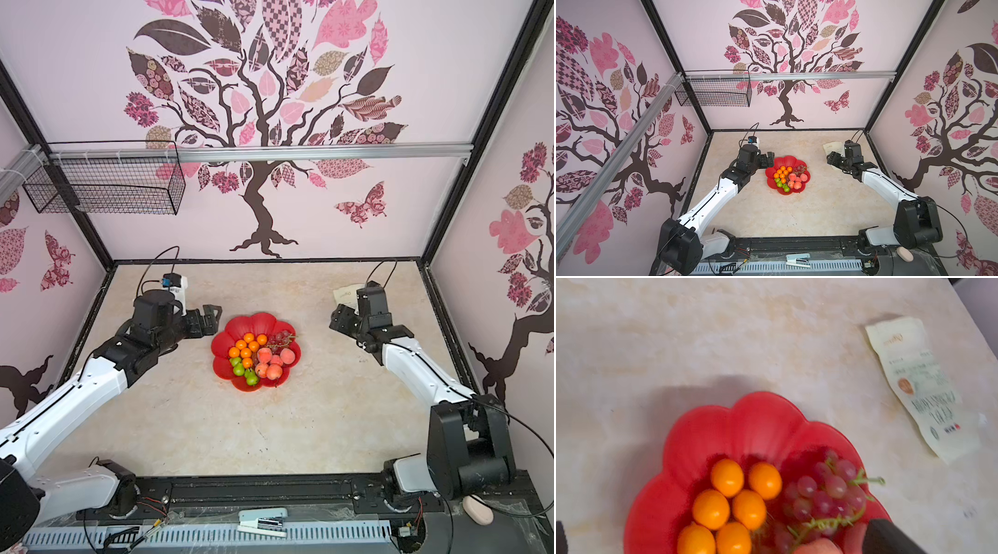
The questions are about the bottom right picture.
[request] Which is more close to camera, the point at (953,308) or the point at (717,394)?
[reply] the point at (717,394)
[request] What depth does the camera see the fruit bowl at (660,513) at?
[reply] 26.8 cm
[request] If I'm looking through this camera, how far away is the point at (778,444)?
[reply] 35.8 cm
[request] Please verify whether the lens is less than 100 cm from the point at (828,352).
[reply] yes
